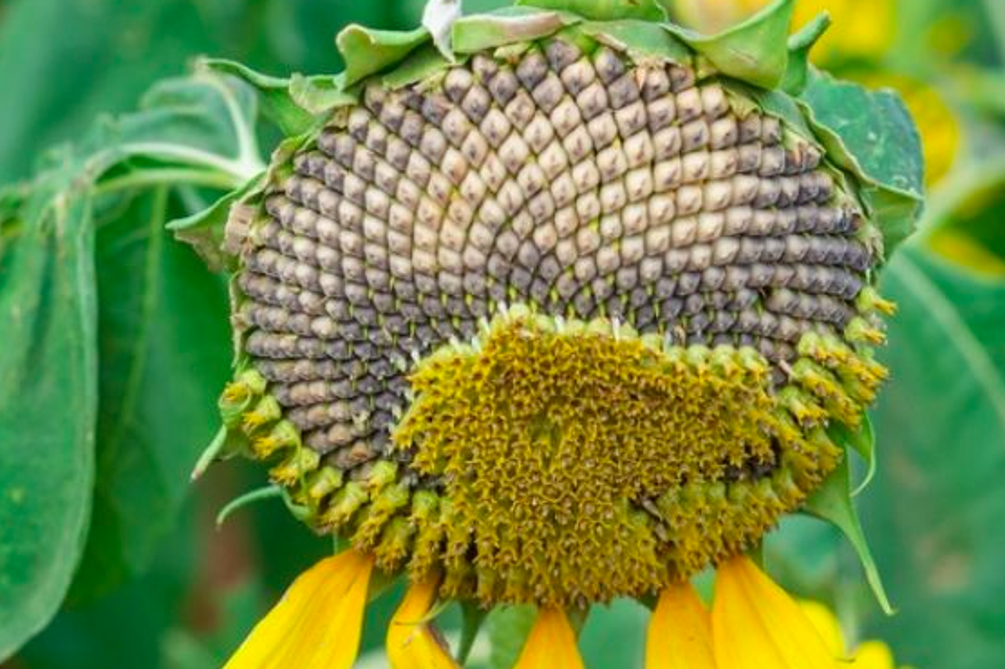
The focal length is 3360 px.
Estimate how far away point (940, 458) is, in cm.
98.2
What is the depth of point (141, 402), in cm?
93.9
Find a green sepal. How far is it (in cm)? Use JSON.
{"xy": [846, 510], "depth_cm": 77.3}
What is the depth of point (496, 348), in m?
0.746
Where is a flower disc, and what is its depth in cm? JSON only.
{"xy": [554, 320], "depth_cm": 74.7}
